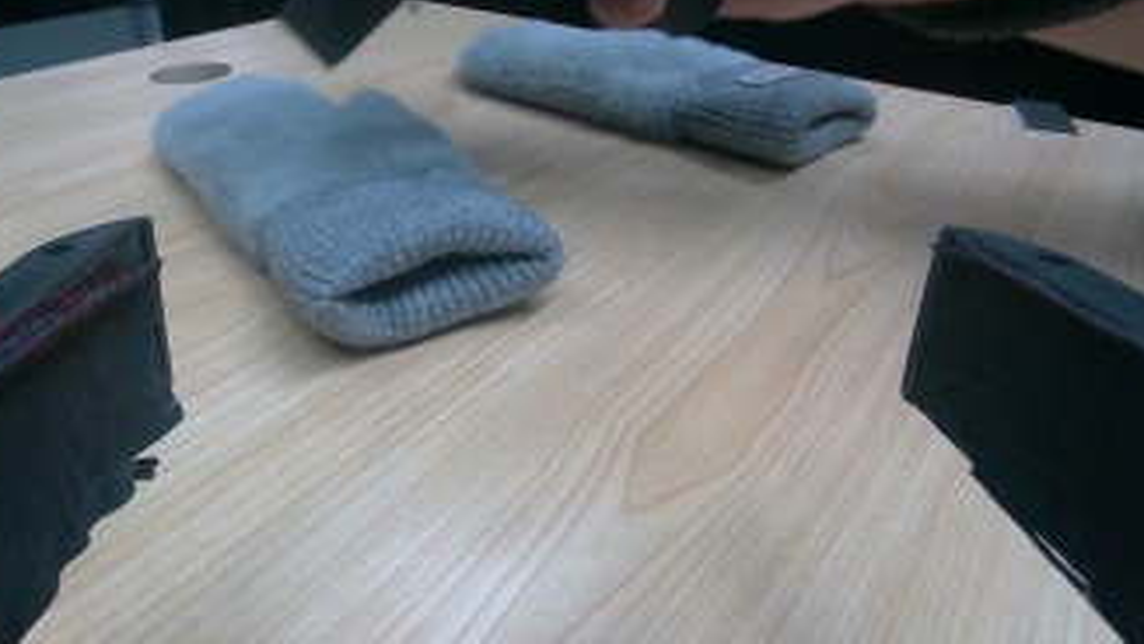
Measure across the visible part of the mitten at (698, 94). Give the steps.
Actual span ≈ 21.1 cm
Edges: (464, 50), (867, 126)
Apparent span = √((867 - 464)² + (126 - 50)²) = 410 px
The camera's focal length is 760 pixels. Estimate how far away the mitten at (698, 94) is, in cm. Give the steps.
Depth = focal length × actual span / apparent span = 760 × 21.1 / 410 = 39.1 cm
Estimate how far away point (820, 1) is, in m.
0.253
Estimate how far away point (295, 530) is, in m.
0.163
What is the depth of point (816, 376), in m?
0.208
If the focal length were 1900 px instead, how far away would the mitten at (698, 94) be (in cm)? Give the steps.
Depth = focal length × actual span / apparent span = 1900 × 21.1 / 410 = 97.8 cm
